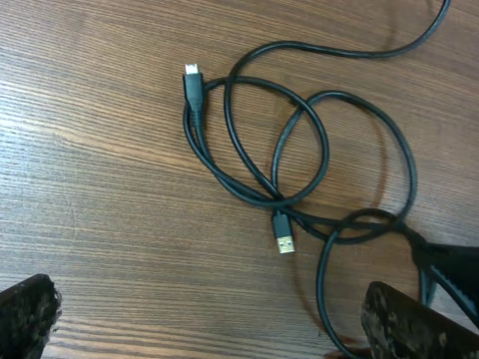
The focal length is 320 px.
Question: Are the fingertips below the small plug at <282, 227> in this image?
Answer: yes

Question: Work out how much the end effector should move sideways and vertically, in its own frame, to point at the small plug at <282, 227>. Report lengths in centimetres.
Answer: 5.6 cm to the right, then 7.6 cm down

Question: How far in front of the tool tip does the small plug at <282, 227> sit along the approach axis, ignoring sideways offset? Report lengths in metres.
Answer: 0.145 m

